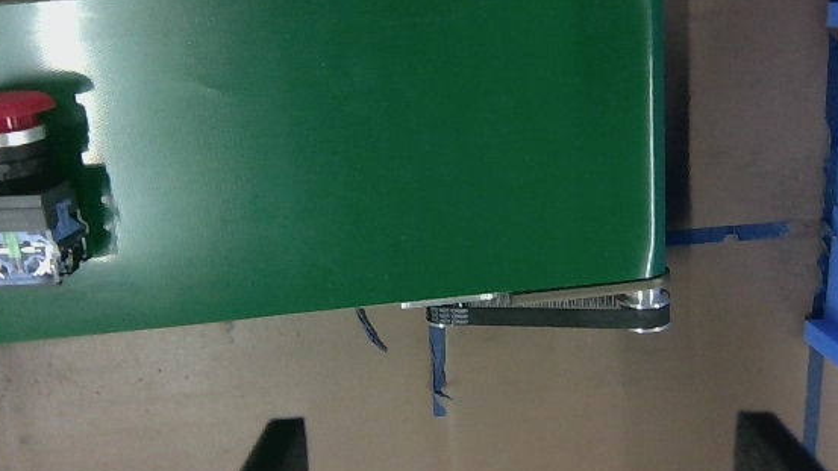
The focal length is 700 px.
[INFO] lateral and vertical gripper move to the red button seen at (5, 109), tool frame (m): 0.199 left / 0.071 up
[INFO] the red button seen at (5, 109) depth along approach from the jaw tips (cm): 13.2
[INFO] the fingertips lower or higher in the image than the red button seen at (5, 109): lower
